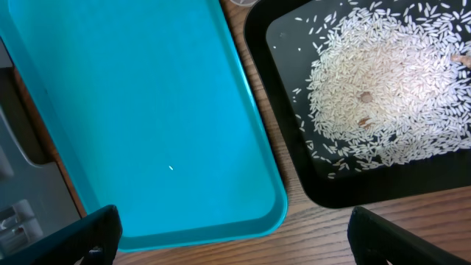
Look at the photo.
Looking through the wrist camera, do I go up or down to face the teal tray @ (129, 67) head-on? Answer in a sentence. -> To be aimed dead at the teal tray @ (129, 67), I should move in my camera view up.
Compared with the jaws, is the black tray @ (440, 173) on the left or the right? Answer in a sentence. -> Horizontally, the black tray @ (440, 173) is offset from the gripper to the right.
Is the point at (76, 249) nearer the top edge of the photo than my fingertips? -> No.
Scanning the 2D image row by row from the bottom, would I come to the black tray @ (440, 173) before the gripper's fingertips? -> No.
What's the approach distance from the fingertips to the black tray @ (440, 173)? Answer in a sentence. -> Looking down the gripper's axis, the fingertips are behind the black tray @ (440, 173) by 9.3 centimetres.
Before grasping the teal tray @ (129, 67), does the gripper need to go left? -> yes
